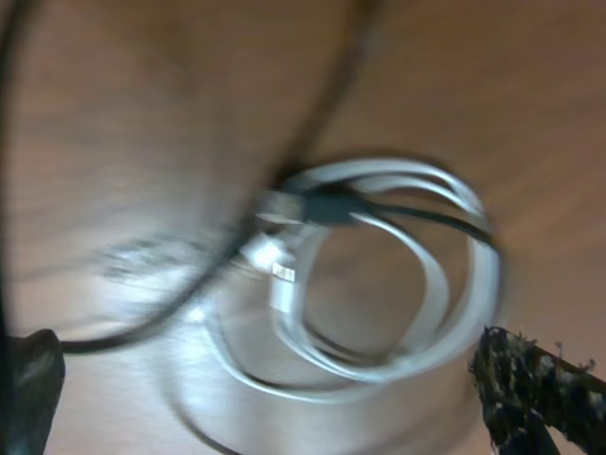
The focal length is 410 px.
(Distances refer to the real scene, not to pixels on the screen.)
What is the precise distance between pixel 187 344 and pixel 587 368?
8.95 inches

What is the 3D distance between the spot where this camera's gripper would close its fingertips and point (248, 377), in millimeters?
133

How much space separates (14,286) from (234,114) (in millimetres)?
131

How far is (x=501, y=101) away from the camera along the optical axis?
0.183 metres

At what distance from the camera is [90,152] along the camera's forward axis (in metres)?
0.162

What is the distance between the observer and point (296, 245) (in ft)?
0.632

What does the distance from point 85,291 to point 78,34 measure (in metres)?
0.112

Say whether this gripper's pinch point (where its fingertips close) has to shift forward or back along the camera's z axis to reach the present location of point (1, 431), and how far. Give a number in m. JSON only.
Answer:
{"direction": "back", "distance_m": 0.025}

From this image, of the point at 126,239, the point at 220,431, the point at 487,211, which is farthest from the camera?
the point at 220,431

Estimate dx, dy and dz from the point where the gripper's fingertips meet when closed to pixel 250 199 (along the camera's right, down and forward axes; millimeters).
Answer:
(-14, -47, 86)

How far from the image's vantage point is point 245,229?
7.30 inches

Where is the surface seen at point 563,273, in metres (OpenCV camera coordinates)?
(0.133, 0.024, 0.223)

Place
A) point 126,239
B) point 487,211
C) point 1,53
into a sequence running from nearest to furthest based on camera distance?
point 1,53, point 126,239, point 487,211

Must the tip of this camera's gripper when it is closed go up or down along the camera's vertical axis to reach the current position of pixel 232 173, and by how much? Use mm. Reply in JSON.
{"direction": "up", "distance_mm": 58}

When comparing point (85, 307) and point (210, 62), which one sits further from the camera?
point (85, 307)

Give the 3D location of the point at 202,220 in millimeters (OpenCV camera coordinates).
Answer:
(-45, -3, 181)

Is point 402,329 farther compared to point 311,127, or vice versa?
point 402,329

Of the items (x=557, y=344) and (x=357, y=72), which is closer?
(x=357, y=72)

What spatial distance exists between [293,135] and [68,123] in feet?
0.303

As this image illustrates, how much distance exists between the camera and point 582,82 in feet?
0.607

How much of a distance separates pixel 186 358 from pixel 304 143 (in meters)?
0.124

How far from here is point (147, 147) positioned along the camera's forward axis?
6.51 inches

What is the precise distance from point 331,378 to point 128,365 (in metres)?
0.108

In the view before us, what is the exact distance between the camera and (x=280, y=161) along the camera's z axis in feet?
0.580

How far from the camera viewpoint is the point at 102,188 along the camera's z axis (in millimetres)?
169

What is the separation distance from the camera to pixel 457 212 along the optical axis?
19.9 centimetres

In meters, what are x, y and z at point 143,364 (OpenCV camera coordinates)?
(-0.083, 0.071, 0.205)
